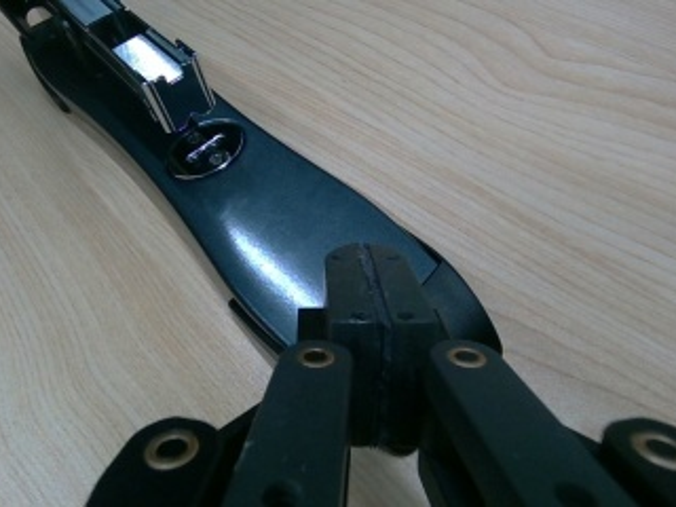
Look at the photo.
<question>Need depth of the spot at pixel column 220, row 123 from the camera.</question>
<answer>15.4 cm</answer>
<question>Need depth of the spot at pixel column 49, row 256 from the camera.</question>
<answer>15.1 cm</answer>
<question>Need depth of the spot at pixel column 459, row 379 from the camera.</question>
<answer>6.6 cm</answer>
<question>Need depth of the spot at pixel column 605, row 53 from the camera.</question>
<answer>17.8 cm</answer>
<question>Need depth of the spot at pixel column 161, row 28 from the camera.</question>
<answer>22.2 cm</answer>
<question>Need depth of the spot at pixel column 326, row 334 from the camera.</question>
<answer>8.0 cm</answer>
